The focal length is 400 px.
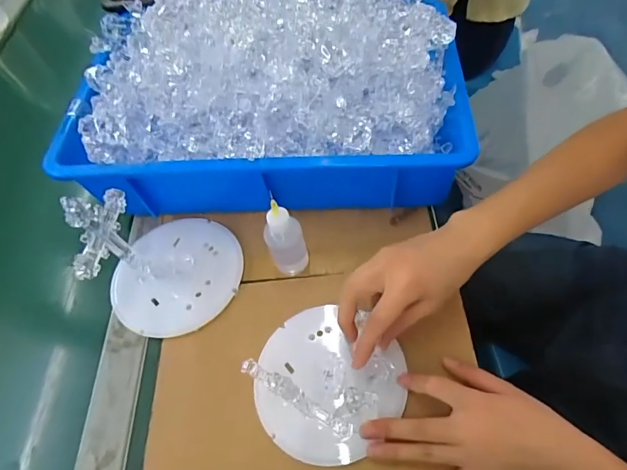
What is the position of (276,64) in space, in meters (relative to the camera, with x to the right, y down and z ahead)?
(-0.033, -0.157, 0.378)

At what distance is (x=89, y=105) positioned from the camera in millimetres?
457

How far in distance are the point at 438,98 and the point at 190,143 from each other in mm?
259

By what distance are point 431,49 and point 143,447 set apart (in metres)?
0.467

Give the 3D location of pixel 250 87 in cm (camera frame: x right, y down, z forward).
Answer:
(-6.1, -14.4, 40.1)

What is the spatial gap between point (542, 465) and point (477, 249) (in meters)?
0.167

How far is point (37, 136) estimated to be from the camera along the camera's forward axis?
0.860 metres

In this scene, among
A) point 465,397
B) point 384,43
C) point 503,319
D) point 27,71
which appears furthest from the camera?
point 27,71

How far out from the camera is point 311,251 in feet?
1.431

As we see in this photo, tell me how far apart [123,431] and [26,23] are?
133.8 cm

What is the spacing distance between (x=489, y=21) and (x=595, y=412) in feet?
2.621

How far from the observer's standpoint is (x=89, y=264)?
353mm

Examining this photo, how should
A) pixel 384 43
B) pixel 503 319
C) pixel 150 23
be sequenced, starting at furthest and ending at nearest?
pixel 503 319, pixel 150 23, pixel 384 43

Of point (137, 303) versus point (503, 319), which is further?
point (503, 319)

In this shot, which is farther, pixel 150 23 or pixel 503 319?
pixel 503 319

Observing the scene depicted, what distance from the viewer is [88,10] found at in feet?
4.369

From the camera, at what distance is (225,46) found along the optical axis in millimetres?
395

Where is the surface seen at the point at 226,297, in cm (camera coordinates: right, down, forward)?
(-8.4, 6.2, 40.7)

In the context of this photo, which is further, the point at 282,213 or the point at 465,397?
the point at 282,213

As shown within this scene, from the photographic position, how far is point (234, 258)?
0.426 m

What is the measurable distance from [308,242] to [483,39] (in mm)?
702

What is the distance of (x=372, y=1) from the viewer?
0.418 metres

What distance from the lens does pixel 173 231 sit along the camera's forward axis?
0.452 meters
